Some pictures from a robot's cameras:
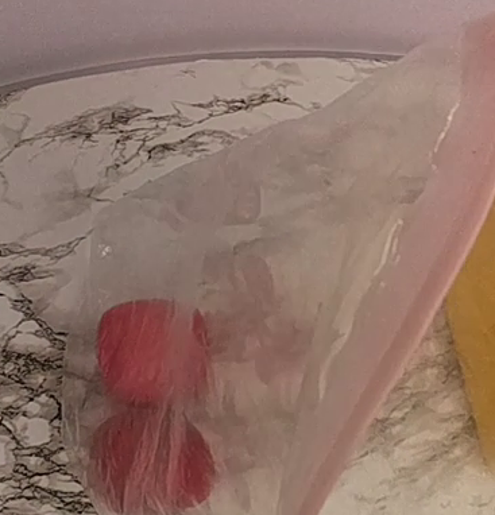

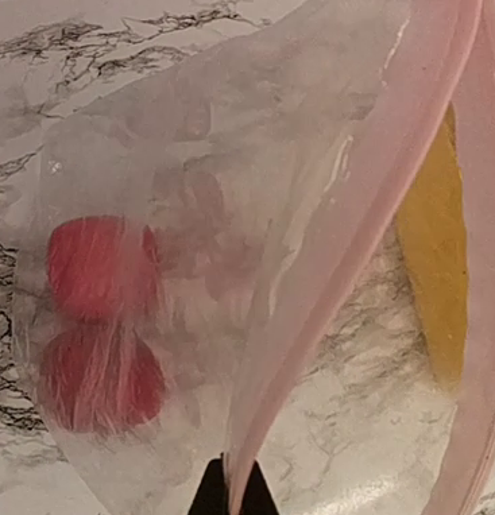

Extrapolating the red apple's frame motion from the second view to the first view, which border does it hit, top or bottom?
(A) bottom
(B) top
A
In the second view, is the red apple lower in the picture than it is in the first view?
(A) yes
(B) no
B
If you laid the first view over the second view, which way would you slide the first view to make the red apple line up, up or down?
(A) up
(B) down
A
